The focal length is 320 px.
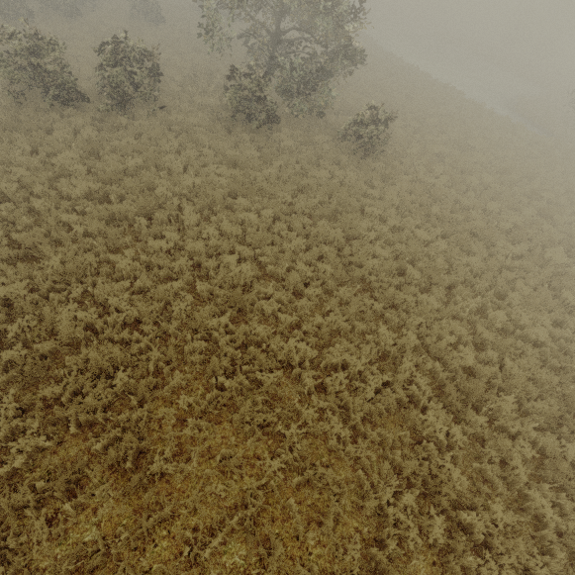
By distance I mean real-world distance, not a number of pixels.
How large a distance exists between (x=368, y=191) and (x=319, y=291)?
6.55 metres

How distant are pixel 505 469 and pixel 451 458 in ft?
3.54

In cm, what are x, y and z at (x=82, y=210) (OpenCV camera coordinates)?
(-632, -240, 974)

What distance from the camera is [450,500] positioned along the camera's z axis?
6.33 m

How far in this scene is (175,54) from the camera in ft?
70.2

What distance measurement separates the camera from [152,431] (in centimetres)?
619

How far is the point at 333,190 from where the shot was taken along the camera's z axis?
41.9 ft

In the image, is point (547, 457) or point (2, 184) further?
point (2, 184)

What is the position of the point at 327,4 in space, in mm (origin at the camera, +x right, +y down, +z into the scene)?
(1762, -12597, 13709)

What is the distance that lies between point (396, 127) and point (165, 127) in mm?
13613

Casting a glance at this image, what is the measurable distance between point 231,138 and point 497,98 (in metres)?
33.3

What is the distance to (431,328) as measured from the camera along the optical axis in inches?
348

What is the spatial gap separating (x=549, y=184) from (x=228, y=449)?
2195 centimetres

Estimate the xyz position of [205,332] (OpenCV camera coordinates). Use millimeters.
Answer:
(-1956, 1047, 7593)

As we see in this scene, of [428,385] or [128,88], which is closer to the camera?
[428,385]

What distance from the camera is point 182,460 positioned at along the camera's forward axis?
5962 millimetres

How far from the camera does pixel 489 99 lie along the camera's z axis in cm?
3161

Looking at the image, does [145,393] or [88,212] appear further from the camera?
[88,212]

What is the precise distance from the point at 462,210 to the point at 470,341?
26.4 ft

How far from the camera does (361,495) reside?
611cm

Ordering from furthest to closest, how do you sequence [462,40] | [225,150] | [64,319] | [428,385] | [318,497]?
[462,40]
[225,150]
[428,385]
[64,319]
[318,497]

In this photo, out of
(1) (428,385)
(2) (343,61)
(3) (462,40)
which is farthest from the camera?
(3) (462,40)

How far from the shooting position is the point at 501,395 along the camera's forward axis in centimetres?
799
